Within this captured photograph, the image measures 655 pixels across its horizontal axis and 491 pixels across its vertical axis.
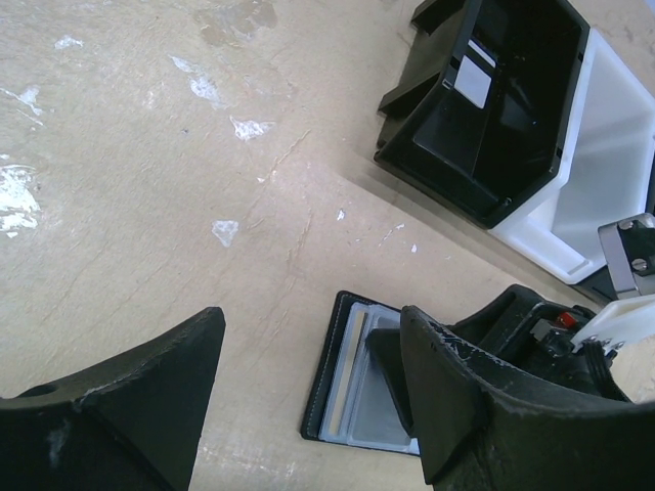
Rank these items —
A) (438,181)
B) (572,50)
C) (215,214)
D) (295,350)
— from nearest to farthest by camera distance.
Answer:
(215,214), (295,350), (438,181), (572,50)

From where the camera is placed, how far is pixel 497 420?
65mm

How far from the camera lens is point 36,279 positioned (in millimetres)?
205

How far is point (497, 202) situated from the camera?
30.7cm

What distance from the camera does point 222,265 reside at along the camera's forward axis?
0.25 m

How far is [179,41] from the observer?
24.5cm

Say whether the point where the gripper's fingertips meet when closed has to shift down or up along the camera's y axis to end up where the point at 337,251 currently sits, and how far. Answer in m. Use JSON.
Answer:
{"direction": "up", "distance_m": 0.023}

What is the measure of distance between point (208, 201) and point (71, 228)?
0.247ft

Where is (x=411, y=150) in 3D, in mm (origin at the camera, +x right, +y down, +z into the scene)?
(54, -67, 272)

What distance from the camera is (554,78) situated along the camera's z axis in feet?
1.05

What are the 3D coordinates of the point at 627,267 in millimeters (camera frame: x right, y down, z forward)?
(137, 9, 182)

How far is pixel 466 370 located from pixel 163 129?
0.22m

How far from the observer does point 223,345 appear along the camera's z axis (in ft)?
0.81

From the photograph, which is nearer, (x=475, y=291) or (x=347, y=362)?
(x=347, y=362)

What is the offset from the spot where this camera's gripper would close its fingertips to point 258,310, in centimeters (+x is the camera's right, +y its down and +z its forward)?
(-4.0, 1.5, 11.2)

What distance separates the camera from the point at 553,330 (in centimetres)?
17.8

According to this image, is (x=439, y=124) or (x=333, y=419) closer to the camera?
(x=333, y=419)

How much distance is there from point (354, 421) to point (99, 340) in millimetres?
170

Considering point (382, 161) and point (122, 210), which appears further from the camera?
point (382, 161)

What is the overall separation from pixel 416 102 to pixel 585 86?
0.15 meters

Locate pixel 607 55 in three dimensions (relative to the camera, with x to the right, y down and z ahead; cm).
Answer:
(22.9, -16.1, 32.8)

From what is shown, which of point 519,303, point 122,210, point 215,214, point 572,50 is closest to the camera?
point 519,303

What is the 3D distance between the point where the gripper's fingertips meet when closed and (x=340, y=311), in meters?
0.14

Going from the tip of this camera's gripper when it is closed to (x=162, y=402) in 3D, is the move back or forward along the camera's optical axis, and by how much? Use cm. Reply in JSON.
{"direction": "back", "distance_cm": 5.7}

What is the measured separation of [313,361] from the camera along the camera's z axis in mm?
276

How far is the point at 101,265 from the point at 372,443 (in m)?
0.21

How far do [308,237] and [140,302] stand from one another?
0.11 meters
